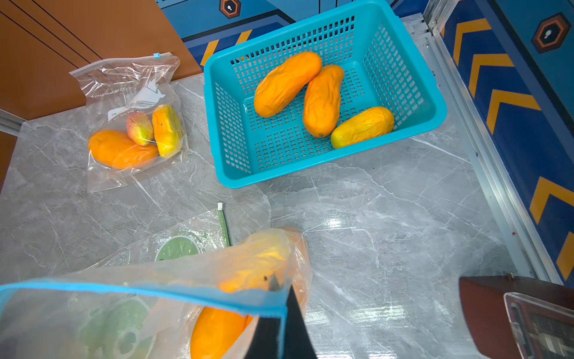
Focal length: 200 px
Query: Distance of the surface at column 463, row 154 relative to the surface at column 213, row 36?
Result: 567 millimeters.
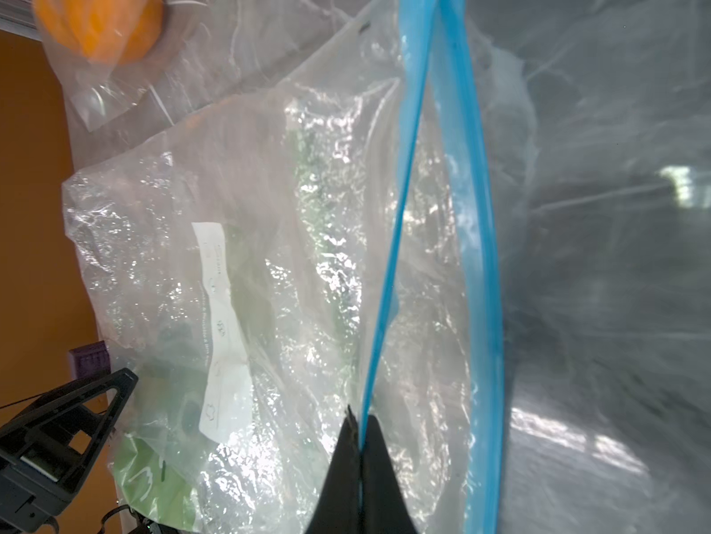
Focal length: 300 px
Query: Distance of the surface at column 676, row 237 relative to the surface at column 245, row 443?
Result: 247 millimeters.
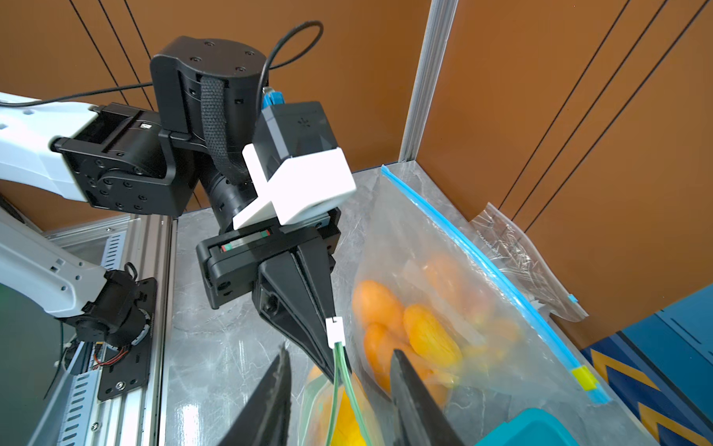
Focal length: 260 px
Query: Distance of the surface at column 88, row 189 relative to the surface at column 655, row 340?
Result: 727 millimeters.
